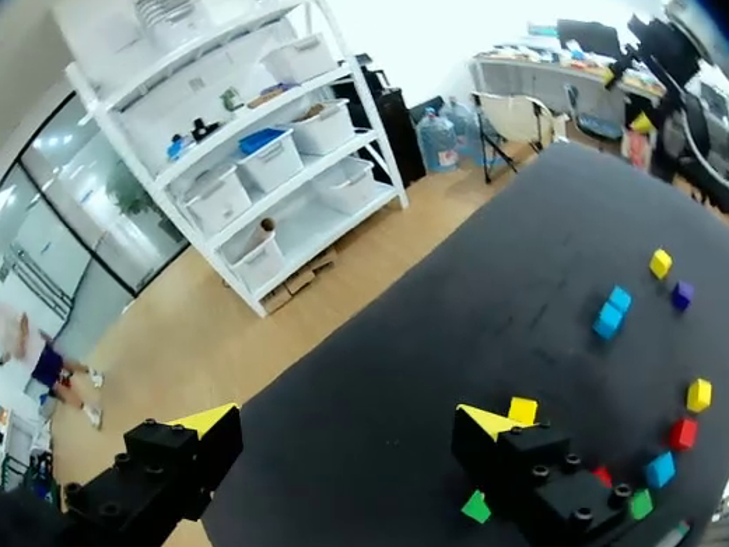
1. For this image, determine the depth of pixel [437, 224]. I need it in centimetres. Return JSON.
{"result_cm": 164.6}
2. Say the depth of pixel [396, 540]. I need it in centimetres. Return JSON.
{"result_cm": 22.4}
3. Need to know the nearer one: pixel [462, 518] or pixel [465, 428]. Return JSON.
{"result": "pixel [465, 428]"}
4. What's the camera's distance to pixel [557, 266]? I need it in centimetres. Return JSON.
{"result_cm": 39.9}
